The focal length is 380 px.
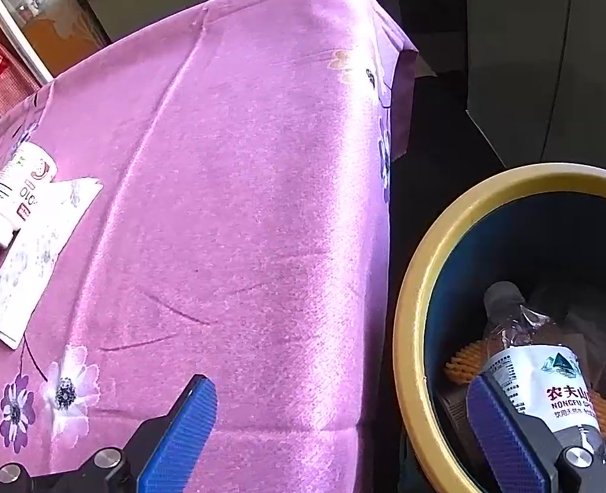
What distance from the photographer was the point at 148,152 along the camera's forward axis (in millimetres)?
247

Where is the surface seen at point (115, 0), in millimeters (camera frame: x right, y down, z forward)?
(-878, -1148, 1307)

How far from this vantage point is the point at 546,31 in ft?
1.646

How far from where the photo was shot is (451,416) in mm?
211

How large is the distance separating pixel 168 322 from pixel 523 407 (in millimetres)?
187

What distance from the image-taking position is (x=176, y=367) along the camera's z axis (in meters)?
0.148

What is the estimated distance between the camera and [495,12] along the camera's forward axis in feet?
2.118

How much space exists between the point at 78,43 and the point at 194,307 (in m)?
1.696

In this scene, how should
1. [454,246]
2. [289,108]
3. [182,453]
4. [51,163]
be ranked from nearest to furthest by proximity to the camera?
[182,453]
[454,246]
[289,108]
[51,163]

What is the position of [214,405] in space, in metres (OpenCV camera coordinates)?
(-0.029, 0.050, 0.111)

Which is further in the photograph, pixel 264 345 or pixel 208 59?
pixel 208 59

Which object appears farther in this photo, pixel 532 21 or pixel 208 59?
pixel 532 21

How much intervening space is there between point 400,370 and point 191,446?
10.4 cm

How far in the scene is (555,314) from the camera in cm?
23.5

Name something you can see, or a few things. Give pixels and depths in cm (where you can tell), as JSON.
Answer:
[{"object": "yellow-rimmed bin", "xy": [464, 223], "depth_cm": 20.1}, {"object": "clear water bottle", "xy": [543, 371]}]

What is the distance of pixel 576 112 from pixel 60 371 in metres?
0.770

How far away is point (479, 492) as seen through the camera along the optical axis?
0.403 ft

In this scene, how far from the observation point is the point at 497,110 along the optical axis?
2.779ft
